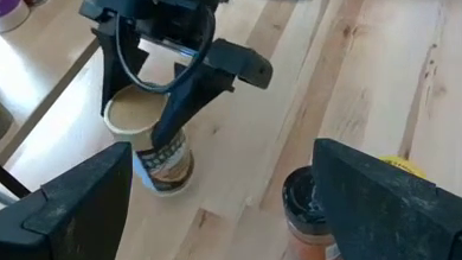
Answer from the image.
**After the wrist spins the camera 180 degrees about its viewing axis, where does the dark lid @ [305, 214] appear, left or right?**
left

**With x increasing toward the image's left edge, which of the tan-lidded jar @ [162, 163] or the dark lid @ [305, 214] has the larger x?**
the tan-lidded jar

